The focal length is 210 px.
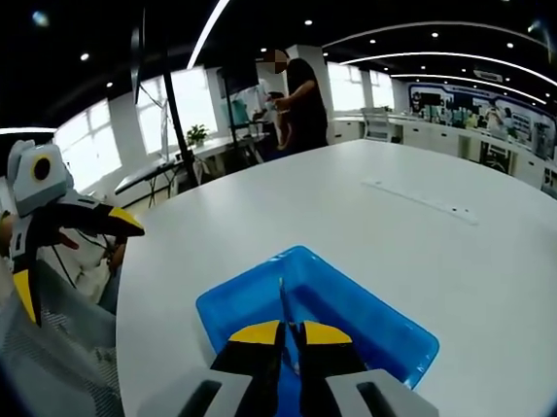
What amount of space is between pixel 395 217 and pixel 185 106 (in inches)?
175.70

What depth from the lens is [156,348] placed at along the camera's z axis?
16.0 cm

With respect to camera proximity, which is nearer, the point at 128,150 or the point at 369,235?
the point at 369,235

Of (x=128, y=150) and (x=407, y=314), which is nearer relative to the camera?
(x=407, y=314)

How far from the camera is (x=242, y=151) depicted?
229.0 cm

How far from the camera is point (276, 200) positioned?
45.7cm

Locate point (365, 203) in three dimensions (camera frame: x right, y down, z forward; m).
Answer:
(0.169, -0.011, 0.377)

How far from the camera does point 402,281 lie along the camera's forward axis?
0.640ft

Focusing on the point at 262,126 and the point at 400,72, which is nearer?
the point at 262,126

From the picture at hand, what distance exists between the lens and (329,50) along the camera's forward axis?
3.518 meters

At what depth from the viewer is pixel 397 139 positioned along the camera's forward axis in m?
2.366

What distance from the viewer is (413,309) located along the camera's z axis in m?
0.158

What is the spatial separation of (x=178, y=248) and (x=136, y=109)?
4365 mm

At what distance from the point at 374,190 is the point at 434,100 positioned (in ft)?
16.657

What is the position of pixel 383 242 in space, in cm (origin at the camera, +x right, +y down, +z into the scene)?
(15.1, 4.8, 26.5)

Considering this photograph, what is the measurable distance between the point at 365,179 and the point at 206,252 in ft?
1.346

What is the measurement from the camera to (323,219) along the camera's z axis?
351mm
